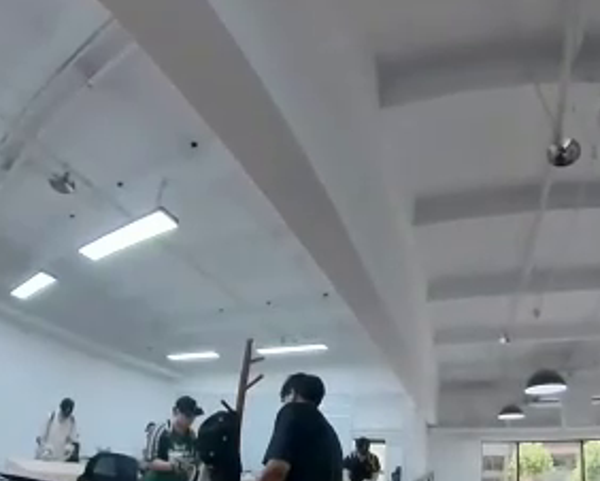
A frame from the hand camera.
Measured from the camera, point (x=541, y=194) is 9 ft away.
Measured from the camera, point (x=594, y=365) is 14 ft away.
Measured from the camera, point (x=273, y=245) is 12 ft away.
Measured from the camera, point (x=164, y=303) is 16 ft away.
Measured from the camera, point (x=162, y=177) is 10 ft away.
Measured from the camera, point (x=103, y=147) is 9 ft away.
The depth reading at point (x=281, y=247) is 12 ft.
